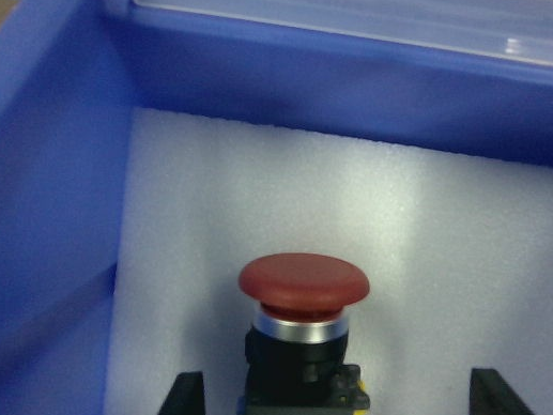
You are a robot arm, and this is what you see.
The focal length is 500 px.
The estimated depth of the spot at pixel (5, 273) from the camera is 10.2 cm.
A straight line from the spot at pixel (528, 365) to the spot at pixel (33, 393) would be 15.6 cm long.
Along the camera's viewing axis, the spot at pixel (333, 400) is 14.5 cm out.
